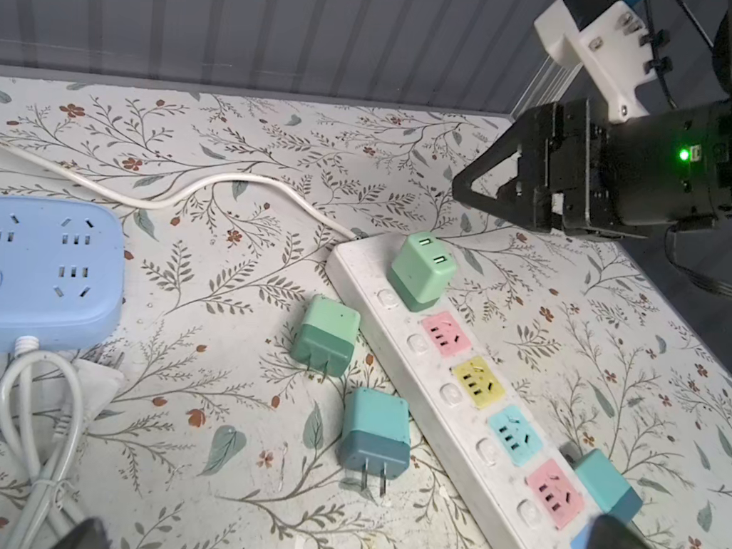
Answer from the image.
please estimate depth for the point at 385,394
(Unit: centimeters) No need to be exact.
Estimated at 33 cm.
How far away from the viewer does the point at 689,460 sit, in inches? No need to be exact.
18 in, roughly.
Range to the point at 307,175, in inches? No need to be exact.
Around 19 in.
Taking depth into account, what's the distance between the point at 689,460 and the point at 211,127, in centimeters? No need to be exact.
The distance is about 54 cm.
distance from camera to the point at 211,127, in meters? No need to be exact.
About 0.48 m from the camera.
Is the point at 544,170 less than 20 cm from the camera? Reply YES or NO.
NO.
